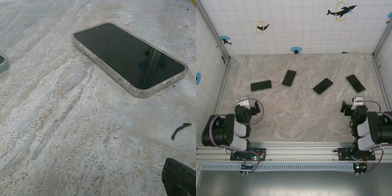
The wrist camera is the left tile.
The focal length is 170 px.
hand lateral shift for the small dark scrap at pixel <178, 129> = 8.6 cm right.
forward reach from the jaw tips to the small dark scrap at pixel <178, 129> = 5.5 cm.
